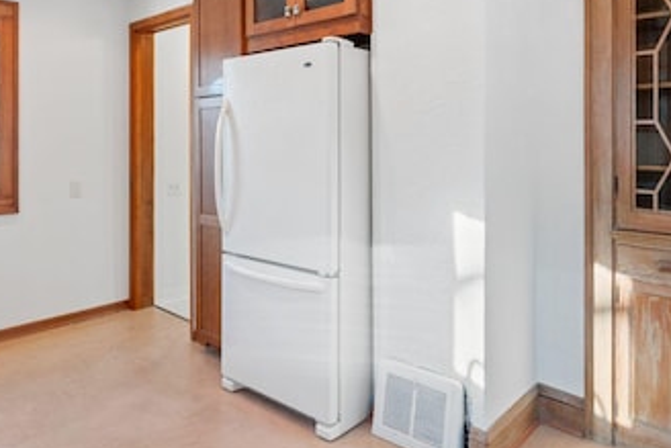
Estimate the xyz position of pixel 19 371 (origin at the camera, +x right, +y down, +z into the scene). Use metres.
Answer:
(-1.76, 0.79, 3.32)

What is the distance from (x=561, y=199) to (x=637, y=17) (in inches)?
32.9

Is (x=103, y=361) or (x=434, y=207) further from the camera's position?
(x=103, y=361)

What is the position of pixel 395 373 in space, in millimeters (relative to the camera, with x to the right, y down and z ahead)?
(260, 626, 2600)

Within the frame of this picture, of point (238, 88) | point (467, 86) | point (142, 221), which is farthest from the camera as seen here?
point (142, 221)

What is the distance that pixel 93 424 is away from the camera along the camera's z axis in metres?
2.75

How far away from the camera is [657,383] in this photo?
245 cm

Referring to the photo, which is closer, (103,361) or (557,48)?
(557,48)

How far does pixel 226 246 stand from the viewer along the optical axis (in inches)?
117

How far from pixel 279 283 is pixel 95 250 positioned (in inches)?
81.7

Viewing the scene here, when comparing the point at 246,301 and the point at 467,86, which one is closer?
the point at 467,86

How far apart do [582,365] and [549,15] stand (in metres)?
1.56

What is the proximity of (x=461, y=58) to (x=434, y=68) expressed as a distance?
0.13m

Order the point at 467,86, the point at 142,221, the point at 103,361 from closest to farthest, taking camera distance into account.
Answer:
the point at 467,86, the point at 103,361, the point at 142,221

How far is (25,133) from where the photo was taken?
145 inches

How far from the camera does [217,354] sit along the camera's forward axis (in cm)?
359

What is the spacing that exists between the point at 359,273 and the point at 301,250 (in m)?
0.28

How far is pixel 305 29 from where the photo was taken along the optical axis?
2.68 m

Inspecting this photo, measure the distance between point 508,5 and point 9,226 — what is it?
10.7 ft

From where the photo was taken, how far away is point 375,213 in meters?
2.62

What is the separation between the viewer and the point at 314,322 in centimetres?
261

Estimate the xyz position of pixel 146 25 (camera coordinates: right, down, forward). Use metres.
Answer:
(-1.36, -1.44, 3.96)

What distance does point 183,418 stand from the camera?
111 inches
